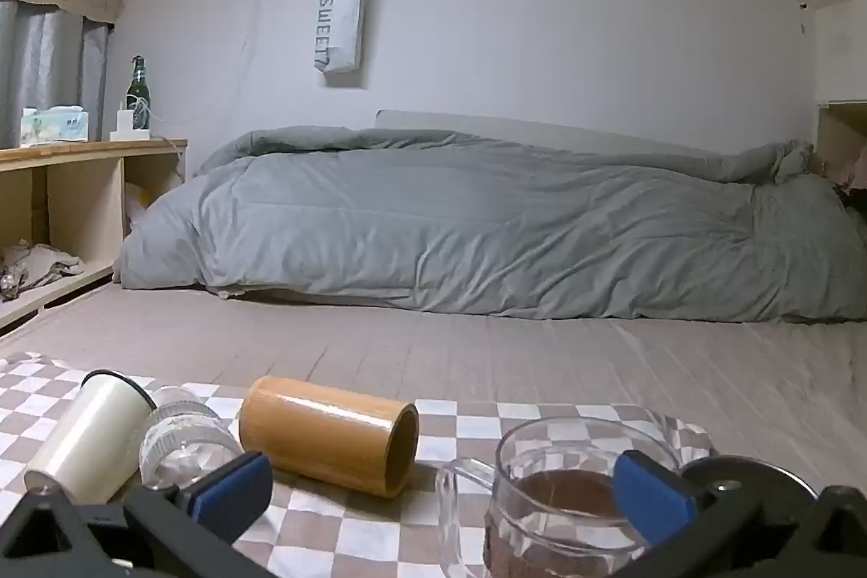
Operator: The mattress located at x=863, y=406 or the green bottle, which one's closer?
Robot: the mattress
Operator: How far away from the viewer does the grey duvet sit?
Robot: around 108.0 centimetres
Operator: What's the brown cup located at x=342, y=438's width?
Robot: around 6.7 centimetres
